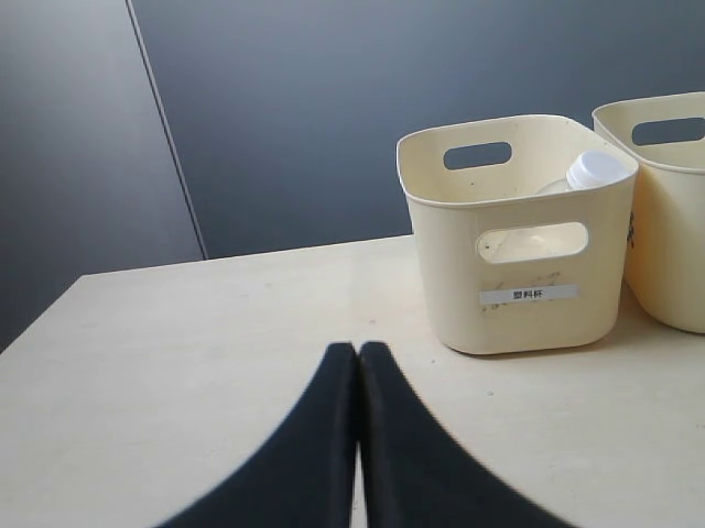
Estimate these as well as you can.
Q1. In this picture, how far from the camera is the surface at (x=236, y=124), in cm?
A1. 100.8

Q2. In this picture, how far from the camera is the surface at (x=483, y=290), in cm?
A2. 44.7

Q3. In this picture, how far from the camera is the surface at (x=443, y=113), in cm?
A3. 97.5

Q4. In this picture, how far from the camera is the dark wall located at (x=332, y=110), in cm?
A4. 98.9

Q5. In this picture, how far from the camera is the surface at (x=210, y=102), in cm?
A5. 99.6

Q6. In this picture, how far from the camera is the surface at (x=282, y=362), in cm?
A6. 51.1

